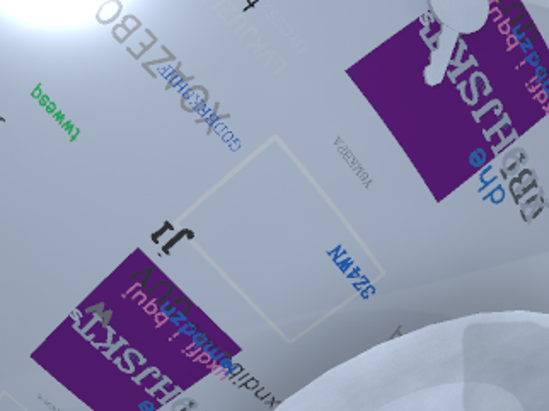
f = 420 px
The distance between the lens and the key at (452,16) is 13.6 cm.
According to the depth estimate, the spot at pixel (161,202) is 15.0 cm from the camera.
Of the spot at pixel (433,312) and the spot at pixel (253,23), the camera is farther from the spot at pixel (433,312).
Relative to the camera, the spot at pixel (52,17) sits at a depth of 13.0 cm.
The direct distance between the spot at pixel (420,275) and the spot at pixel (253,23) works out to 11.6 cm.
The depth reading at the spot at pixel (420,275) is 16.4 cm.
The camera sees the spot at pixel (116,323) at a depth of 16.1 cm.
